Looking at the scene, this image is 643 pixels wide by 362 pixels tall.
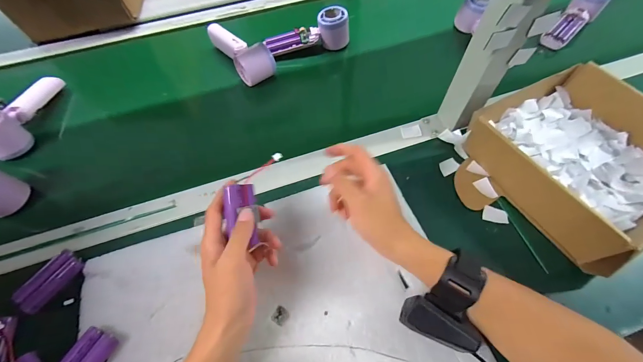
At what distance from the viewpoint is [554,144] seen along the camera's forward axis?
1.240 feet

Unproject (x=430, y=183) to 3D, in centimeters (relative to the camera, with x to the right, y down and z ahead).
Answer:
(15.1, 0.3, 39.8)

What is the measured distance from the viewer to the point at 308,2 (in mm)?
631

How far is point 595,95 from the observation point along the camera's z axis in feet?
1.345

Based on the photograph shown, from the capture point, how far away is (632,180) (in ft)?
1.239

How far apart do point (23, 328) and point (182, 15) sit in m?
0.612

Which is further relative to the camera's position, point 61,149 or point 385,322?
point 61,149

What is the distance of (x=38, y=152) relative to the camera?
0.467 m

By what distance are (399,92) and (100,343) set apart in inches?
33.82

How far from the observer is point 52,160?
0.477 metres

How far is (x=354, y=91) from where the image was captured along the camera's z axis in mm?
864

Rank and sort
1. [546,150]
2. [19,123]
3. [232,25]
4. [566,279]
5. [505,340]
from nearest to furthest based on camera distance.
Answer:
[505,340], [566,279], [546,150], [19,123], [232,25]

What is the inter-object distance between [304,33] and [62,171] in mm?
486

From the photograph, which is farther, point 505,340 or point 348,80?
point 348,80

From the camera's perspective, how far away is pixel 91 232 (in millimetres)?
356

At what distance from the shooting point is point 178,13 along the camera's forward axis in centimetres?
63.4

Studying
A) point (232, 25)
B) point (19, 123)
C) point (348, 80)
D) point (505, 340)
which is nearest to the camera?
point (505, 340)

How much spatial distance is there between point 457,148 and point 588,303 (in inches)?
9.17

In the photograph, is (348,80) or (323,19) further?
(348,80)

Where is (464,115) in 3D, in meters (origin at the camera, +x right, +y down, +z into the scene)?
(0.204, -0.093, 0.406)

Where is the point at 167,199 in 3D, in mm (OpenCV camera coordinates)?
(-211, 26, 390)

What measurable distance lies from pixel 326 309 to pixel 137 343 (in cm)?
20.4

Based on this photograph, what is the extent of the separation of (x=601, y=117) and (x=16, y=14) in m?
1.024
